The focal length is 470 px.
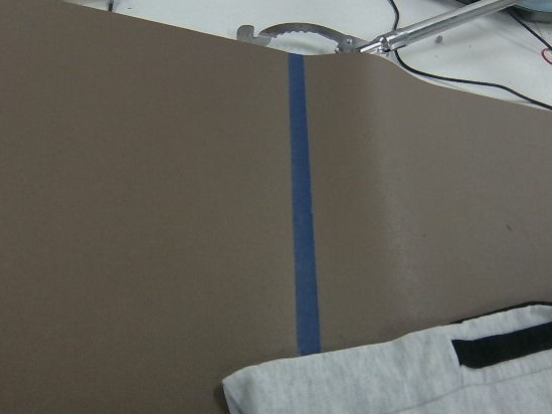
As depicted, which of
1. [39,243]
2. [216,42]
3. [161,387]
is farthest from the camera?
[216,42]

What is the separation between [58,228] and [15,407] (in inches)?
2.82

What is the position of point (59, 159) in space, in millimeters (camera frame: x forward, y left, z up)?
(214, 100, 22)

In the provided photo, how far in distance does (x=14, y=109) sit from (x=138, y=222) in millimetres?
88

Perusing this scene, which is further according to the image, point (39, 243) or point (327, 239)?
point (327, 239)

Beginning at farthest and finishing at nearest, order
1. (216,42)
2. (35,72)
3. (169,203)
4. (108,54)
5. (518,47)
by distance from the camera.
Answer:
(518,47)
(216,42)
(108,54)
(35,72)
(169,203)

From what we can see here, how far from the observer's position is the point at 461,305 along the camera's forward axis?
22.4 cm

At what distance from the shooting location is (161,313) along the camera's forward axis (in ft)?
0.601

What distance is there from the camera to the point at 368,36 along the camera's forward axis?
55.6 centimetres

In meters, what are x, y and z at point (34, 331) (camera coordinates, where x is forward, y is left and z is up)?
(0.167, 0.088, -0.045)

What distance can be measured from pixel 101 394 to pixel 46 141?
0.122 m

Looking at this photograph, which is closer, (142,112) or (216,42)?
(142,112)

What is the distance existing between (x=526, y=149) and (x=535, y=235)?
0.074 meters

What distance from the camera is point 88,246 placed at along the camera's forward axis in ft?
0.629

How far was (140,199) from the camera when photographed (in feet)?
0.696

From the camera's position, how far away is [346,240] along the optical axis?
0.749 feet

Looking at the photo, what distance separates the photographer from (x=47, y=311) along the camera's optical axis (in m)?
0.172

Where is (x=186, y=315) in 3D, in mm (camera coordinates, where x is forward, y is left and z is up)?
(185, 36, -43)

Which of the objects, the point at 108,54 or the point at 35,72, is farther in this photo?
the point at 108,54

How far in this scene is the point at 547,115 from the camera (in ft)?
1.137

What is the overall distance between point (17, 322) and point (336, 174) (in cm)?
16.5

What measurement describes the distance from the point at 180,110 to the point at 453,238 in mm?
160

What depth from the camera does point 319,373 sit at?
0.181 m
